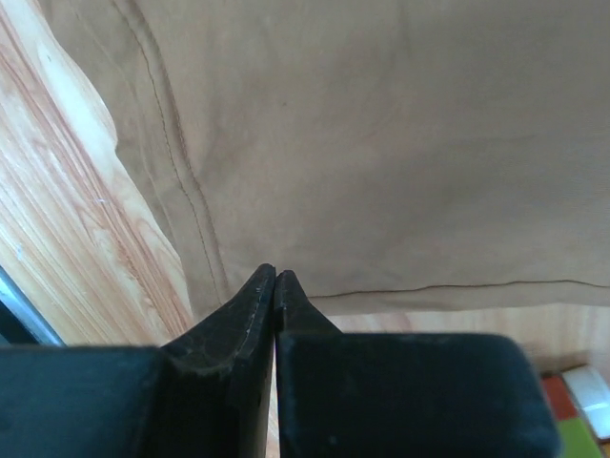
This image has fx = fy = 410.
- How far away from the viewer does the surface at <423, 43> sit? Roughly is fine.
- Roughly 5 in.
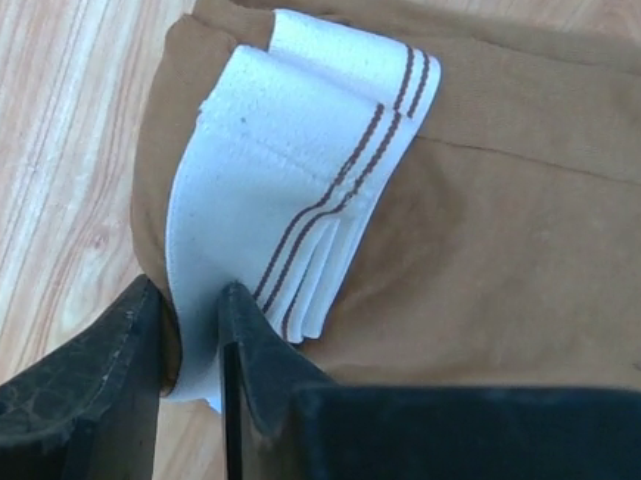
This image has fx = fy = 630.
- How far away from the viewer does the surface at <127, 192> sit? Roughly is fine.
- Roughly 6 in.
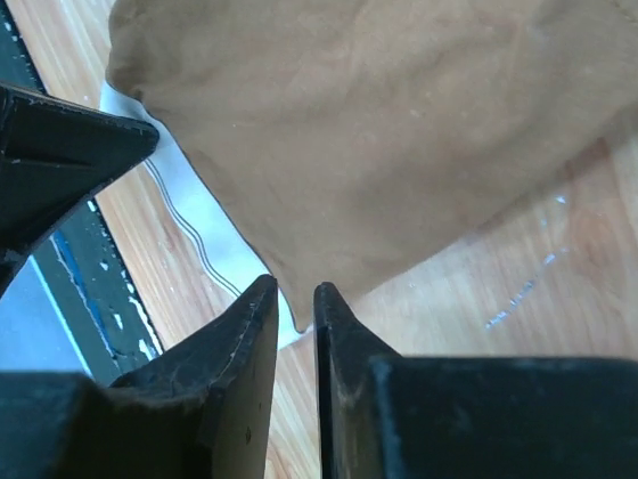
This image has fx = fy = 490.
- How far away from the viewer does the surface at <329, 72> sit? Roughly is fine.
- Roughly 7 in.
